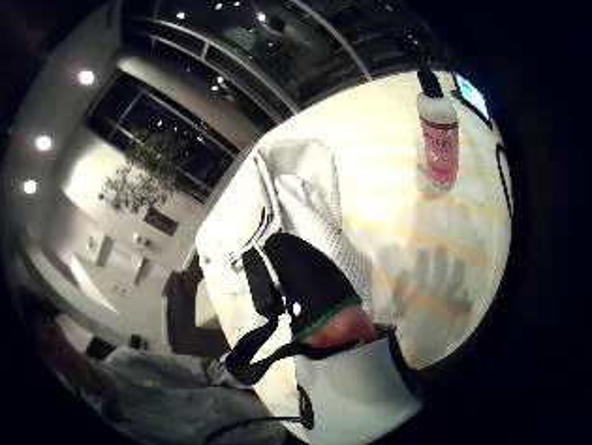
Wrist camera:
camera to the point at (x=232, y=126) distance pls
2037 mm.
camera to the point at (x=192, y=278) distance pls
1987 mm.
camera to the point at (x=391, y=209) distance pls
197 mm.
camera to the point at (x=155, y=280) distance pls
2045 mm.
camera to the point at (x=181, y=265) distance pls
2359 mm.
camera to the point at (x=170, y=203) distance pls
2066 mm.
